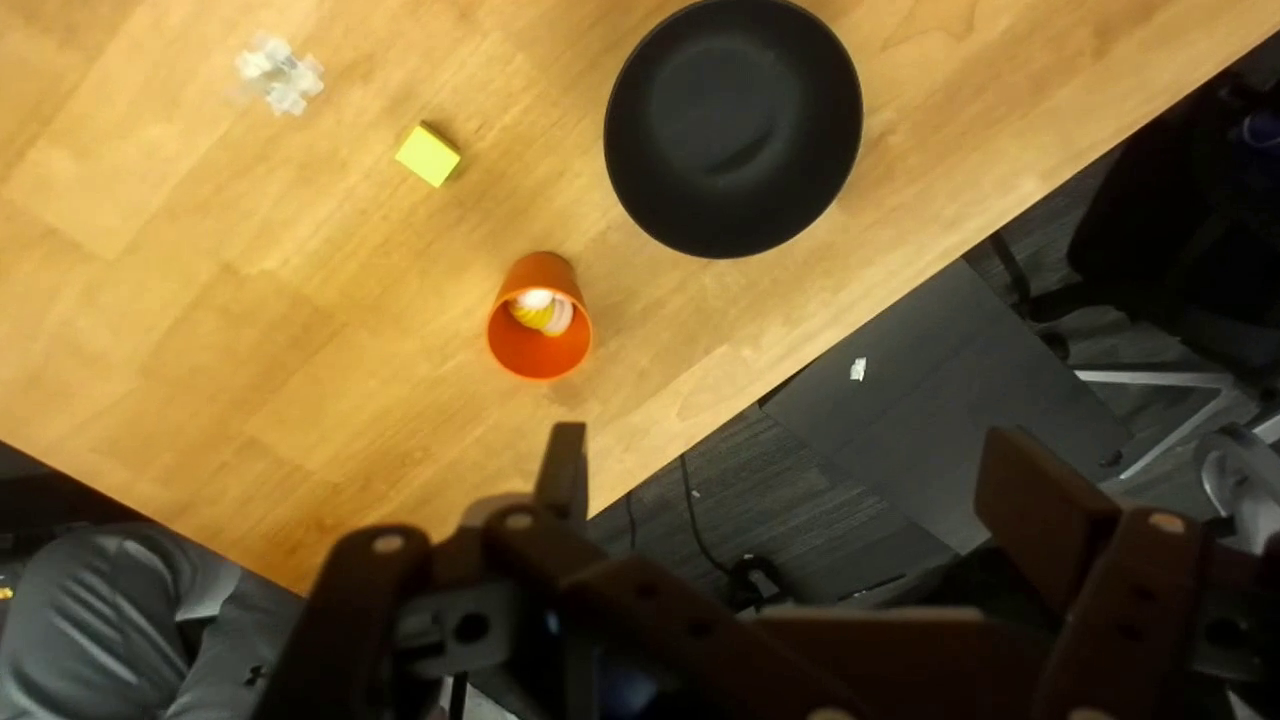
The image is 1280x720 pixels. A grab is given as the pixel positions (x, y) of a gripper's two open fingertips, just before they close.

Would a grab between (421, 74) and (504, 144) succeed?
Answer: No

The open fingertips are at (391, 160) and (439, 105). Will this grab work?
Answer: Yes

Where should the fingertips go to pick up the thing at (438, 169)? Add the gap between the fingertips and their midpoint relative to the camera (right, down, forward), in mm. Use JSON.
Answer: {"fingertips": [[398, 122], [466, 170]], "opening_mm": 55, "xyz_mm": [-149, -153, 519]}

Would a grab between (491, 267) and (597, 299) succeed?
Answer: Yes

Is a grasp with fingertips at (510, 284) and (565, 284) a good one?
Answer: No

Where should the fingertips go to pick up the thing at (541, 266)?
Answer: [[480, 282], [596, 278]]

